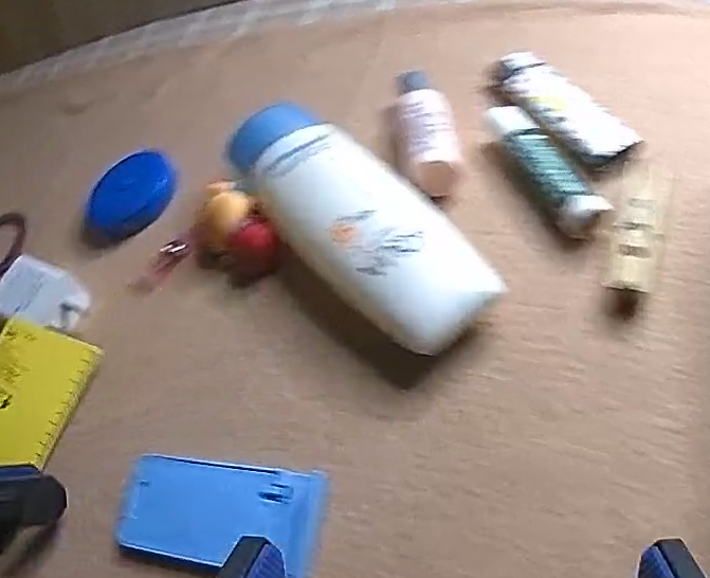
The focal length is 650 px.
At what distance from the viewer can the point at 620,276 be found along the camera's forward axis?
0.653 ft

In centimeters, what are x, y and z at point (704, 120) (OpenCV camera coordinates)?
(14.4, -7.6, 24.2)

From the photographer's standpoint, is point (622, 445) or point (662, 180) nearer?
point (622, 445)

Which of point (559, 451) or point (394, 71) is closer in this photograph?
point (559, 451)

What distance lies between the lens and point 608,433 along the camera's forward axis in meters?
0.182

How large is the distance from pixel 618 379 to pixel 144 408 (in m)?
0.174

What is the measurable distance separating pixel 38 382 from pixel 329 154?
0.500 ft

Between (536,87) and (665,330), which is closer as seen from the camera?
(665,330)

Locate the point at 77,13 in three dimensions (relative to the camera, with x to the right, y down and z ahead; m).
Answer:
(-0.230, -0.227, 0.463)

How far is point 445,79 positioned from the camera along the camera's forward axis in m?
0.300

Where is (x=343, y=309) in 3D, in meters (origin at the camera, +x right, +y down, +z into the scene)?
(-0.004, 0.007, 0.239)

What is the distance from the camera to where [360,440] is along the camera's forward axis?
206 mm

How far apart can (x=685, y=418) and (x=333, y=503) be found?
0.369 feet

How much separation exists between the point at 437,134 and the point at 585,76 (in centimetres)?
8.3

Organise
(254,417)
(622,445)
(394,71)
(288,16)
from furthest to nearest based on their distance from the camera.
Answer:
(288,16)
(394,71)
(254,417)
(622,445)

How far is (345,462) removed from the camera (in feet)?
0.670

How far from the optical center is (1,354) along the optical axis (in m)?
0.258

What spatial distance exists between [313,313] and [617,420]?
0.379 feet

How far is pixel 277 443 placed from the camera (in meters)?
0.216

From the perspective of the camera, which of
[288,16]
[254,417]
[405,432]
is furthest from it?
[288,16]

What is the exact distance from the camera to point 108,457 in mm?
236

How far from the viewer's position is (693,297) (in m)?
0.198

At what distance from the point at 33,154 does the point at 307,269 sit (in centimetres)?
26.0
